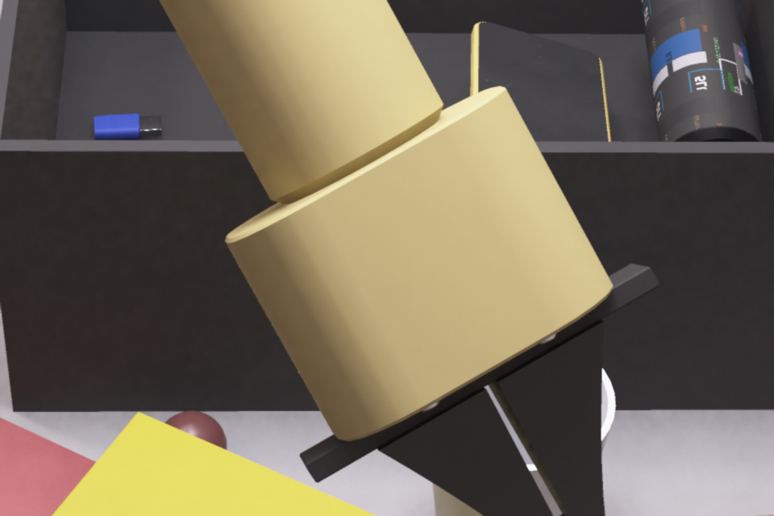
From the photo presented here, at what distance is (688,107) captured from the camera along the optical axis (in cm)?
117.9

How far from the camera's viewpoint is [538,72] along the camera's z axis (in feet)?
3.952

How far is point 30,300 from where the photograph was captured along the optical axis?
106.5 centimetres

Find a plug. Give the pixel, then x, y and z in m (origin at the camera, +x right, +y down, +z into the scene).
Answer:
(126, 126), at (-0.143, -0.072, 1.254)

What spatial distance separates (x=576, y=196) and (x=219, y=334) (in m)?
0.185

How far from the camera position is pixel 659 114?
1198 mm

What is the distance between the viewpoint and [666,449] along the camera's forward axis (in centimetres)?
111.5

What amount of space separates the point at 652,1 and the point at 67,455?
0.406m

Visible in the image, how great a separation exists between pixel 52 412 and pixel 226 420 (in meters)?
0.085

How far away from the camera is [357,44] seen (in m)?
0.567

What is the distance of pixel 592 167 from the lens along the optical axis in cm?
101.9

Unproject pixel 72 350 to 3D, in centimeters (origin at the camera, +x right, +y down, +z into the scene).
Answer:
(-14.9, 4.4, 108.9)

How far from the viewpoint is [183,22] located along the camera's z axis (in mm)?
575

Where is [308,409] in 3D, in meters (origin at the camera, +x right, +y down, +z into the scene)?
(-0.039, 0.075, 1.124)

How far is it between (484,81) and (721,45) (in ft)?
0.431

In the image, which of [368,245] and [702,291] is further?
[702,291]

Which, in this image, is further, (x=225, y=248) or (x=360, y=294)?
(x=225, y=248)

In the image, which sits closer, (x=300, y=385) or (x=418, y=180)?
(x=418, y=180)
